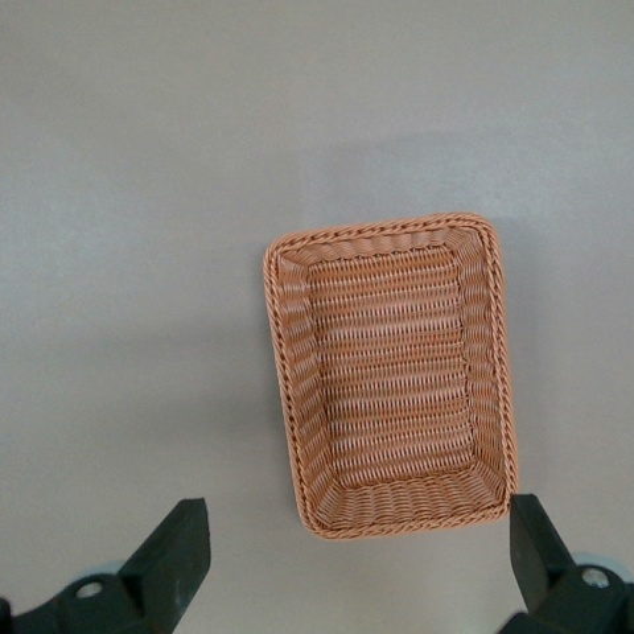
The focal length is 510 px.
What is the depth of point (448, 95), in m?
0.557
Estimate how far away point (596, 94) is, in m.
0.558
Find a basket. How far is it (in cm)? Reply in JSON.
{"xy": [386, 311], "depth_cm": 58.4}
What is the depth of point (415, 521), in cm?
56.8
